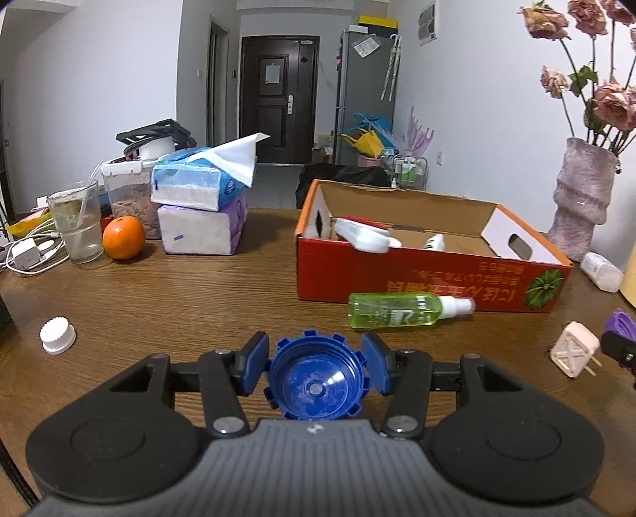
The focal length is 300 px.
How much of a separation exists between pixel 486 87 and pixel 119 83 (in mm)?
2843

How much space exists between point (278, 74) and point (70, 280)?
456.9 centimetres

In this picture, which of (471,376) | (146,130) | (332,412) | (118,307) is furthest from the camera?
(146,130)

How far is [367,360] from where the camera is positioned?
131 mm

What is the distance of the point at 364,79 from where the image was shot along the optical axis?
2.456 metres

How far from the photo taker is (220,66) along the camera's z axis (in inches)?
124.13

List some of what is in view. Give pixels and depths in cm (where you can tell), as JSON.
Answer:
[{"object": "glass", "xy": [78, 226]}, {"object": "wooden table", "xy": [198, 294], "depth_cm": 30.1}, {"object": "open red cardboard box", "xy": [429, 274], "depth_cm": 27.3}, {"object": "white plug", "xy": [574, 354]}, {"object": "green spray bottle", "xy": [397, 310], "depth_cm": 25.5}, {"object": "white cap", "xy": [57, 335]}]

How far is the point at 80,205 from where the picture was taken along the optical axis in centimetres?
30.9

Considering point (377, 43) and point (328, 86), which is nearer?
point (377, 43)

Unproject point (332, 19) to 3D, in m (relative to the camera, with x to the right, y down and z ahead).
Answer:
(0.238, -3.675, 3.322)

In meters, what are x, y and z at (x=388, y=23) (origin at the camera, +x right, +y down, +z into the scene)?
(0.737, -2.457, 2.221)

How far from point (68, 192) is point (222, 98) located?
381.6cm

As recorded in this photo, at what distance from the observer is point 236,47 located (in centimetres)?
342.6

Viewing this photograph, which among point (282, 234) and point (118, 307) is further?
point (282, 234)

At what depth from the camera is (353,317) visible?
0.848 feet

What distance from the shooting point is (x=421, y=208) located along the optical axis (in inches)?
18.56

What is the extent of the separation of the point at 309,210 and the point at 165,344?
207mm

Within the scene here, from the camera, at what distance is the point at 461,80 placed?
1.290 m
